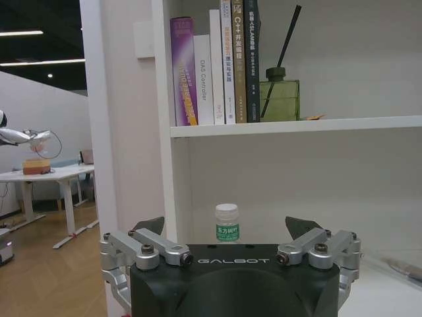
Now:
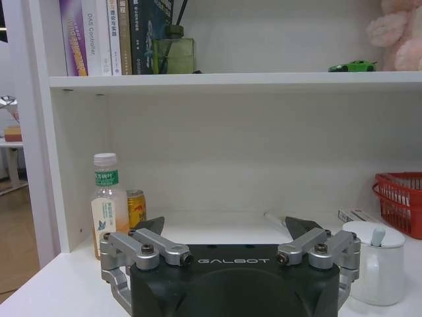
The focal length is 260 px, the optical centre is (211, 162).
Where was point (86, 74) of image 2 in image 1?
[197, 122]
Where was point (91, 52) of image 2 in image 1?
[203, 98]
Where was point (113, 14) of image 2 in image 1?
[228, 60]
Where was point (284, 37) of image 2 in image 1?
[370, 73]
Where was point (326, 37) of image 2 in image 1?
[413, 72]
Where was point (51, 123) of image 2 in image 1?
[169, 176]
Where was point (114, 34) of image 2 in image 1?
[229, 80]
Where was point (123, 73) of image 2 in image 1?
[237, 119]
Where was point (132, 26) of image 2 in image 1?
[248, 71]
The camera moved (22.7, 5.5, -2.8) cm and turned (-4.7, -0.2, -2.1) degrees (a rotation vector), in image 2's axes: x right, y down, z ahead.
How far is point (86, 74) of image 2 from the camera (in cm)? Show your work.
Match in image 1: (197, 122)
Lens distortion: small
With the camera's turn undone = (197, 122) rotated by (4.7, 0.2, 2.1) degrees = (200, 99)
Parallax in x = 200 - 86 = 114 px
Pixels from centre = 200 - 211 = -11 px
Depth = (focal length * move right - pixels from centre * move ahead) / parallax = (260 * 22.7 - (-11) * (-2.8)) / 114 = (5902 - 30.8) / 114 = 5871.2 / 114 = 51.5 cm
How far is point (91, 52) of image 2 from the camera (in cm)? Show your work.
Match in image 1: (203, 98)
Lens distortion: small
With the camera's turn undone = (203, 98) rotated by (4.7, 0.2, 2.1) degrees = (207, 75)
Parallax in x = 207 - 91 = 116 px
Pixels from centre = 207 - 211 = -4 px
Depth = (focal length * move right - pixels from centre * move ahead) / parallax = (260 * 22.7 - (-4) * (-2.8)) / 116 = (5902 - 11.2) / 116 = 5890.8 / 116 = 50.8 cm
